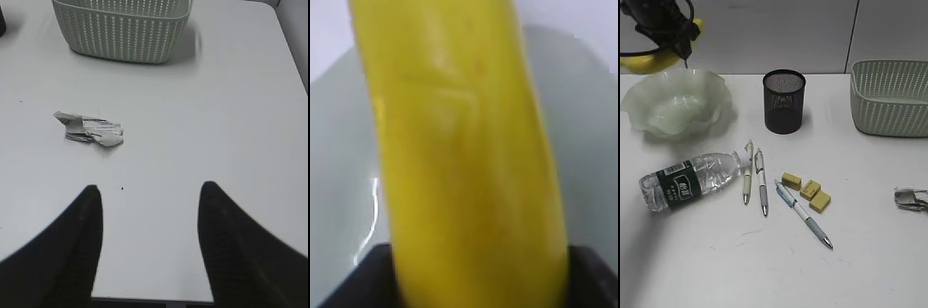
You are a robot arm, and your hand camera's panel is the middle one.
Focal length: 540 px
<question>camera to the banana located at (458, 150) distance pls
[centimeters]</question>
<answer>Depth: 9.6 centimeters.</answer>
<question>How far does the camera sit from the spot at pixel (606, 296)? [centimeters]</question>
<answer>9.4 centimeters from the camera.</answer>
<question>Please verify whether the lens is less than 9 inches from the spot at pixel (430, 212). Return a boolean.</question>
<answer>true</answer>
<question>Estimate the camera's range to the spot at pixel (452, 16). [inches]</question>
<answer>The depth is 3.9 inches.</answer>
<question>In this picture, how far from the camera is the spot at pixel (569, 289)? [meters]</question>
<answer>Close to 0.107 meters.</answer>
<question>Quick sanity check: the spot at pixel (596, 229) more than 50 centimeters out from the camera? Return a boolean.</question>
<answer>false</answer>
